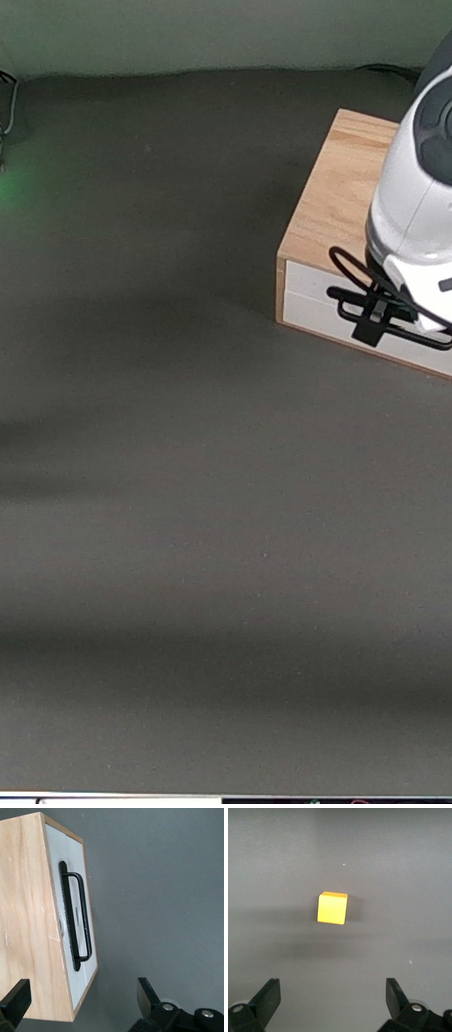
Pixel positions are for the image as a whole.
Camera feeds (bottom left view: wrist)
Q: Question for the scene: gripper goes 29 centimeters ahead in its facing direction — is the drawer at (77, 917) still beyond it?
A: Nope
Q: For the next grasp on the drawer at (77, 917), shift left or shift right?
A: I'd say left.
